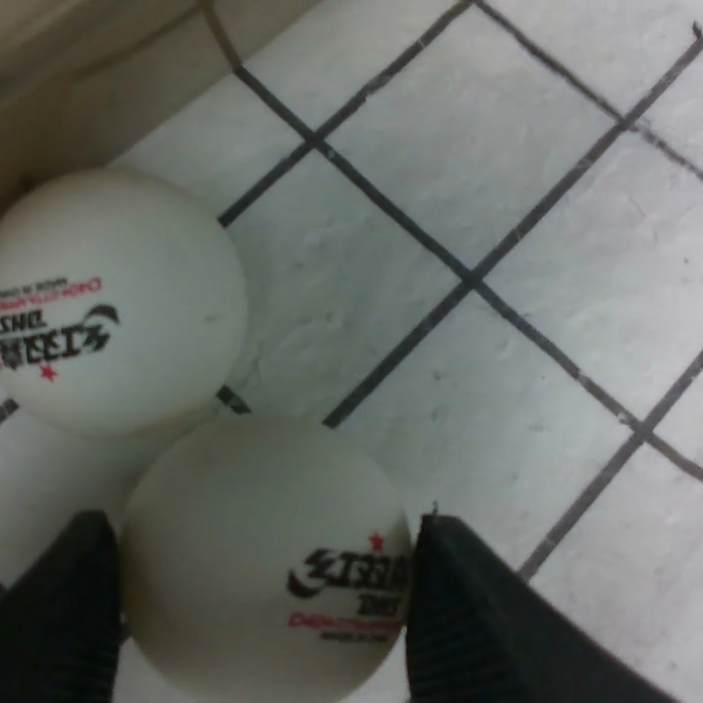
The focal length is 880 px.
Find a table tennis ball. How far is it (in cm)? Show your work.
Position in the image: (267, 540)
Endpoints: (121, 559), (408, 559)
Size in pixels = 408 - 121 = 287 px
True size: about 3.6 cm
Depth = focal length * true size / size in pixels = 880 * 3.6 / 287 = 11.0 cm
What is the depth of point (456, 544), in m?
0.10
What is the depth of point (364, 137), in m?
0.17
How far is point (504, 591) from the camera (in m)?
0.09
